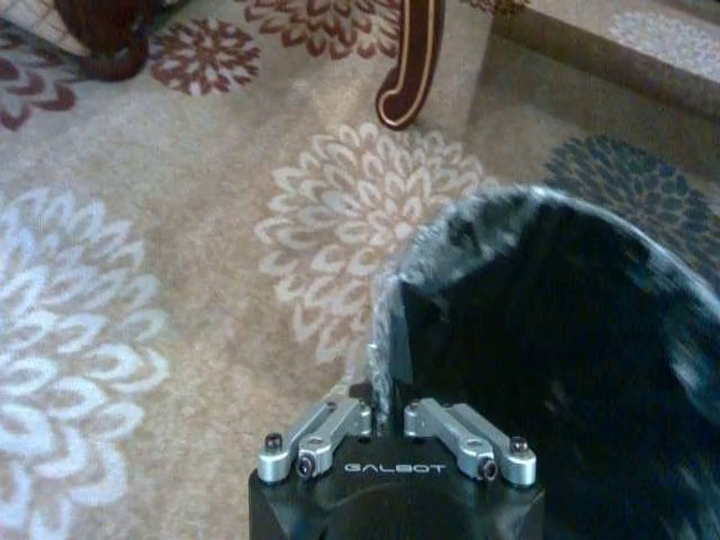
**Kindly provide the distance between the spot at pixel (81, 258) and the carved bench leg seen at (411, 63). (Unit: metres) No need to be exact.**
~0.55 m

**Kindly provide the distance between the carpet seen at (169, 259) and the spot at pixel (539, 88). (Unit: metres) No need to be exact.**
~0.84 m

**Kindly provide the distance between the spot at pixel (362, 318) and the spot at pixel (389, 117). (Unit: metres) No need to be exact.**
~0.33 m

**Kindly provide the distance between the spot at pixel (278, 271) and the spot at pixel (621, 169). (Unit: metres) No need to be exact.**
~0.72 m

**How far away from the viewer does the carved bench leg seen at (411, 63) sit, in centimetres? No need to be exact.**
~62 cm

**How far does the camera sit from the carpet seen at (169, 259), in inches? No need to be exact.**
~20 in

